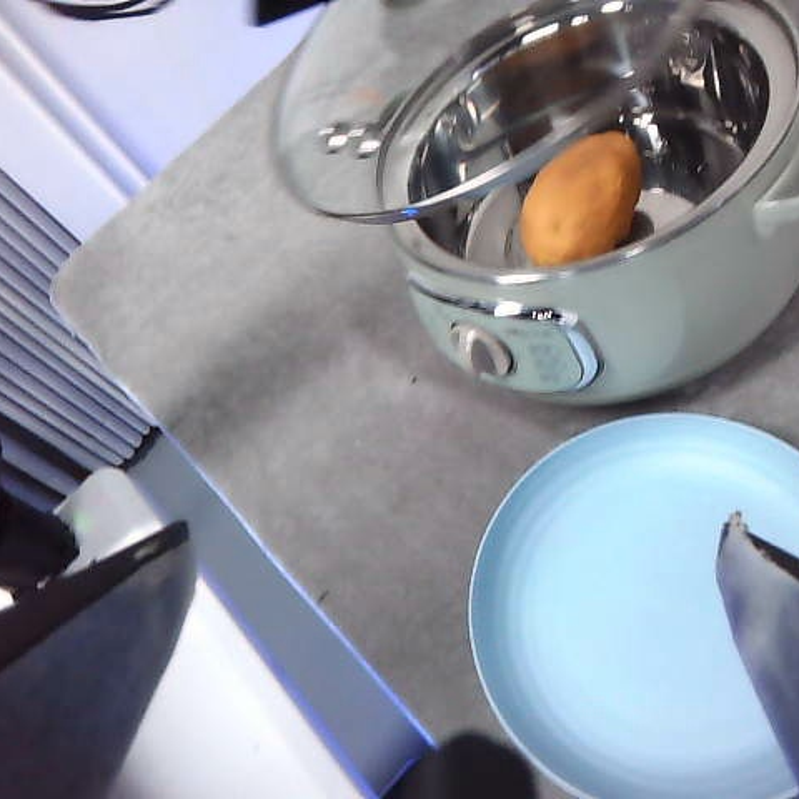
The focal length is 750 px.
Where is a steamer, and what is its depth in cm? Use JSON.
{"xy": [646, 250], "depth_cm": 34.5}
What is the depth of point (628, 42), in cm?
46.7
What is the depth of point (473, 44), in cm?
48.5
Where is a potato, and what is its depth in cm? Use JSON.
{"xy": [581, 198], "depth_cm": 42.3}
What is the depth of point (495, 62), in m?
0.488
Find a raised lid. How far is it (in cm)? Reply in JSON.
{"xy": [463, 107], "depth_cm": 49.0}
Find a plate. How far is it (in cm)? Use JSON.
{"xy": [676, 601], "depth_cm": 38.4}
